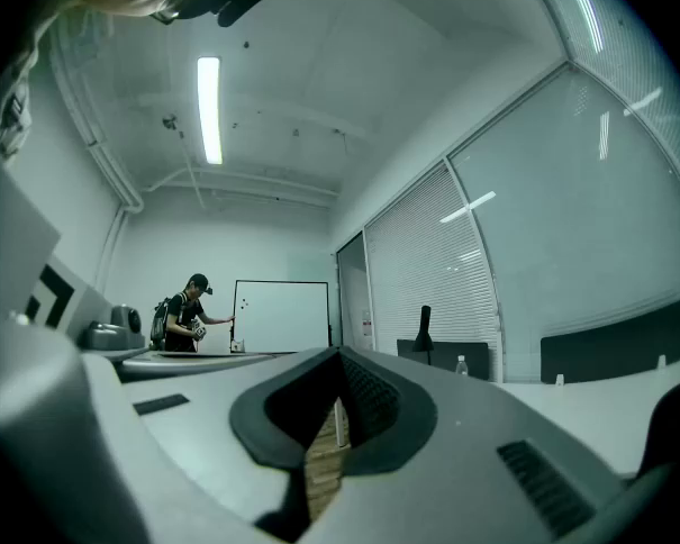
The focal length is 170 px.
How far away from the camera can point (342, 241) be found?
2569 millimetres

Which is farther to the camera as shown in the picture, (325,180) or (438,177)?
(325,180)

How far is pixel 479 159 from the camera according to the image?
81.5 centimetres

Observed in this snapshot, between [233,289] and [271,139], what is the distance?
7.042 ft

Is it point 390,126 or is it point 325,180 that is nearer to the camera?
point 390,126

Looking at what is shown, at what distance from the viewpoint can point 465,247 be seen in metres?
0.972

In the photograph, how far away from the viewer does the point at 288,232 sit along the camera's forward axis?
2708mm

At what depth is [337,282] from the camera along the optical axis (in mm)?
2728

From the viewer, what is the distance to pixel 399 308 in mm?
1498

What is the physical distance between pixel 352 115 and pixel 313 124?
1.673ft

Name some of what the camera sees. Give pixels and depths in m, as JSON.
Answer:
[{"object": "lamp", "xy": [425, 327], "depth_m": 0.778}]

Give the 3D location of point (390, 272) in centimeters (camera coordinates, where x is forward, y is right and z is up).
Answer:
(164.2, 50.2, -0.6)

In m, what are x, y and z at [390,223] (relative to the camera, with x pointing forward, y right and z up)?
(1.671, 0.521, 0.506)

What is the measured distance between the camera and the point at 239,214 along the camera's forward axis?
2.500m

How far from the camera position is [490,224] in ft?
2.651

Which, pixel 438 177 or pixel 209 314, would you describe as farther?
pixel 209 314

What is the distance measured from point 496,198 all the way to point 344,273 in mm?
2159

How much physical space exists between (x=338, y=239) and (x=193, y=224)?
237.9cm
